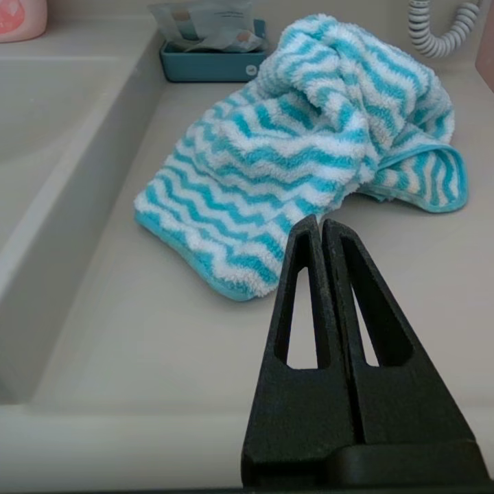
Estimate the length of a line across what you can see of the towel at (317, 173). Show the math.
Actual size ≈ 20.8 cm
Opposite edges: (209, 284), (424, 66)
Apparent size = √((424 − 209)² + (284 − 66)²) = 306 px
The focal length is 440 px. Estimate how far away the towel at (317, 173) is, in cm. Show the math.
Distance from the camera = focal length × actual size / apparent size = 440 × 20.8 / 306 = 29.9 cm
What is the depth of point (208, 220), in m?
0.310
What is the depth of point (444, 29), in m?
0.467
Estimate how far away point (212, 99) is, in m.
0.449
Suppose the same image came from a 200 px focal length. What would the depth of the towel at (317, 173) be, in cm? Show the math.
Distance from the camera = focal length × actual size / apparent size = 200 × 20.8 / 306 = 13.6 cm
